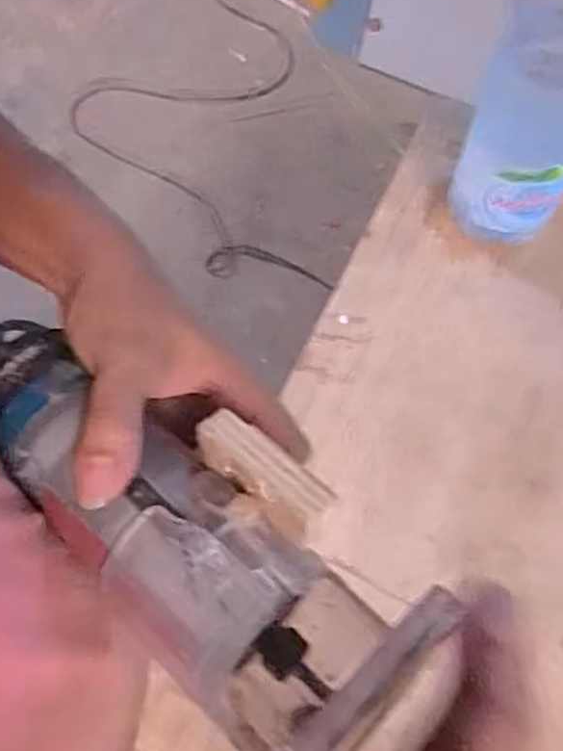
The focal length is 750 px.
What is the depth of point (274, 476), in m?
0.282
